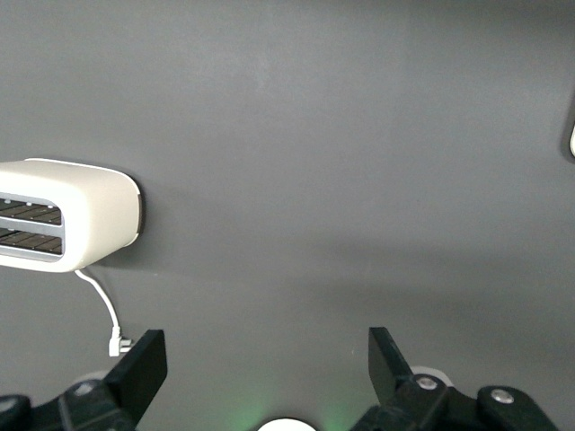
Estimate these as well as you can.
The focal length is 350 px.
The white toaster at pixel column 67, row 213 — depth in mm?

446mm.

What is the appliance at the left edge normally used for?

Toasting bread

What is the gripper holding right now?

Nothing

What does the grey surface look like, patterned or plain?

The grey surface is mostly plain, with soft shadows and no bold pattern.

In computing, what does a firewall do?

A firewall monitors network traffic and blocks connections that its rules don't allow.

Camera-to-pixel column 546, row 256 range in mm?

569mm.

